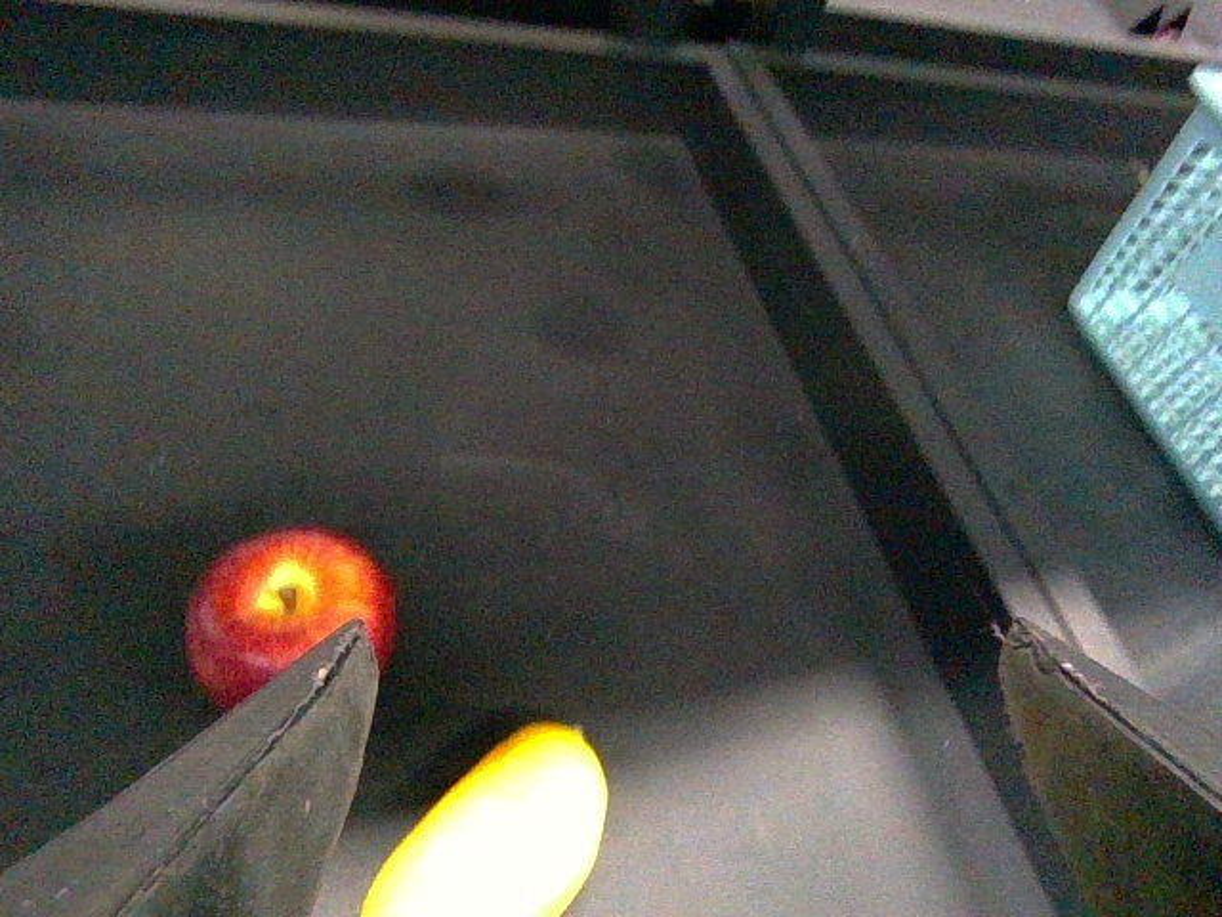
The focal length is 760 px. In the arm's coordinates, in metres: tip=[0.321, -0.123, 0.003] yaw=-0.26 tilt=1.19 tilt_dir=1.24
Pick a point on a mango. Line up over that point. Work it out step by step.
Mango: at (493, 831)
Spot straight below the gripper: (515, 892)
Error right in the picture: about -0.009 m
Error up in the picture: about 0.019 m
Picture right, in the arm's axes = (cos(yaw), sin(yaw)) = (cos(-0.26), sin(-0.26)) = (0.966, -0.257)
Picture up, in the arm's axes = (-sin(yaw), cos(yaw)) = (0.257, 0.966)
Move = error right * picture right + error up * picture up = -0.009 * (0.966, -0.257) + 0.019 * (0.257, 0.966) = (-0.004, 0.021) m
Goal = tip + move = (0.321, -0.123) + (-0.004, 0.021) = (0.317, -0.102) m
Length of the move = sqrt((-0.004)^2 + 0.021^2) = 0.021 m
Lined up before the move (within 0.02 m)? 0.021 >= 0.02, so no
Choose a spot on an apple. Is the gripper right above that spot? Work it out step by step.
Apple: at (289, 608)
Spot straight below the gripper: (515, 892)
Error right in the picture: about -0.093 m
Error up in the picture: about 0.085 m
Picture right, in the arm's axes = (cos(yaw), sin(yaw)) = (cos(-0.26), sin(-0.26)) = (0.966, -0.257)
Picture up, in the arm's axes = (-sin(yaw), cos(yaw)) = (0.257, 0.966)
Move = error right * picture right + error up * picture up = -0.093 * (0.966, -0.257) + 0.085 * (0.257, 0.966) = (-0.068, 0.106) m
Goal = tip + move = (0.321, -0.123) + (-0.068, 0.106) = (0.253, -0.017) m
Length of the move = sqrt((-0.068)^2 + 0.106^2) = 0.126 m
Lined up (within 0.02 m)? 0.126 >= 0.02, so no
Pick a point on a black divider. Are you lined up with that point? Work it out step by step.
Black divider: at (858, 423)
Spot straight below the gripper: (515, 892)
Error right in the picture: about 0.187 m
Error up in the picture: about 0.260 m
Picture right, in the arm's axes = (cos(yaw), sin(yaw)) = (cos(-0.26), sin(-0.26)) = (0.966, -0.257)
Picture up, in the arm's axes = (-sin(yaw), cos(yaw)) = (0.257, 0.966)
Move = error right * picture right + error up * picture up = 0.187 * (0.966, -0.257) + 0.260 * (0.257, 0.966) = (0.247, 0.203) m
Goal = tip + move = (0.321, -0.123) + (0.247, 0.203) = (0.568, 0.080) m
Length of the move = sqrt(0.247^2 + 0.203^2) = 0.320 m
Lined up (within 0.02 m)? 0.320 >= 0.02, so no
